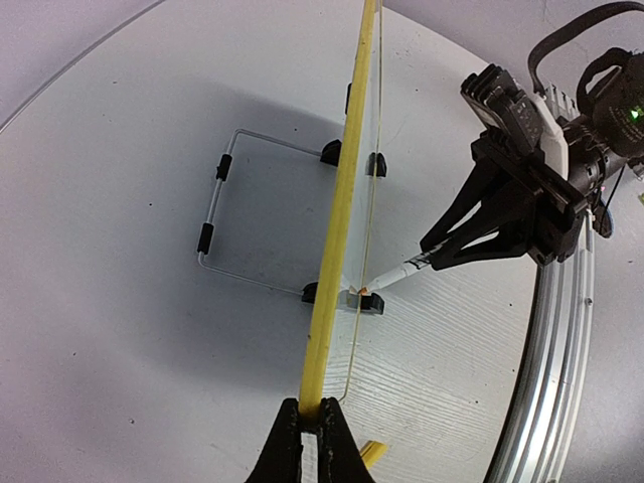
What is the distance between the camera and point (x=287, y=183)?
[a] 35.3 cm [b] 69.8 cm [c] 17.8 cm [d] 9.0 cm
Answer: a
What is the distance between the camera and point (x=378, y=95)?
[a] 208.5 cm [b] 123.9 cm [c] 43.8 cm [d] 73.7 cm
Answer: c
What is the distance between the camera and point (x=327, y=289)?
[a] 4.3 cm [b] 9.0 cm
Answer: b
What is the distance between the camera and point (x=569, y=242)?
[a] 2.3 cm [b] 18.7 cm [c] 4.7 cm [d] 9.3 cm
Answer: b
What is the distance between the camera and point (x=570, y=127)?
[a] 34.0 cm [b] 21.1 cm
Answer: b
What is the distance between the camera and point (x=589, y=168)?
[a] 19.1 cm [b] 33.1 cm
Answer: a
